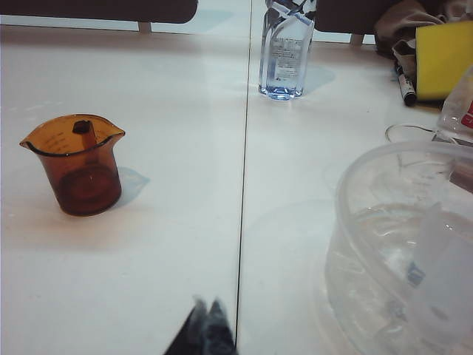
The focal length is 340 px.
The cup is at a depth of 24.1 centimeters.
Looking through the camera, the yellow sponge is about 42.3 centimeters away.
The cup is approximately 6.5 centimeters in width.
